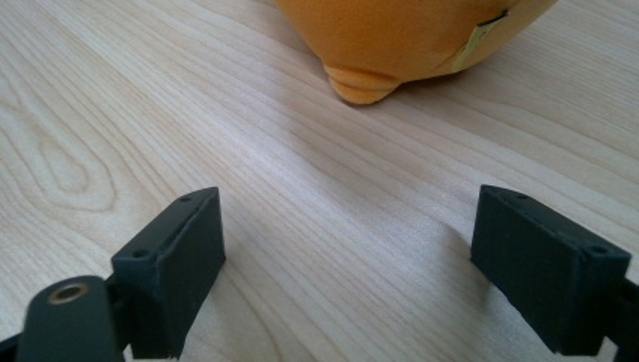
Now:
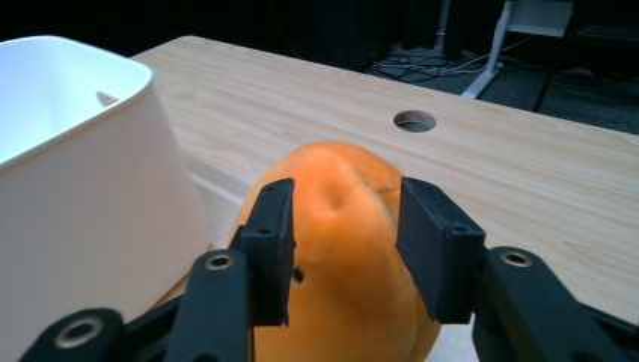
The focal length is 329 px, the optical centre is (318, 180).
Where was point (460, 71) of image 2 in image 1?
out of view
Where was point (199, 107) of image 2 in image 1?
out of view
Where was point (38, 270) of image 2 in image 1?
out of view
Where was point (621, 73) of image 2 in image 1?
out of view
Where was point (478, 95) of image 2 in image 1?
out of view
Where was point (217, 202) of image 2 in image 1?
out of view
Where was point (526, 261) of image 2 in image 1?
on the gripper
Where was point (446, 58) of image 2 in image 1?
out of view
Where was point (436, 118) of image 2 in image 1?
out of view
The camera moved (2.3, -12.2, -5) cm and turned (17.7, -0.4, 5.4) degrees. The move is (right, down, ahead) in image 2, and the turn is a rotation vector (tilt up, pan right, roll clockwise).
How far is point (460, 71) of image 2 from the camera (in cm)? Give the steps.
Match in image 1: out of view, so can't triangulate
Depth ~ 186.5 cm
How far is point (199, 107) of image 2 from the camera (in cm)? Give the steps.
Match in image 1: out of view, so can't triangulate
Depth ~ 45.5 cm
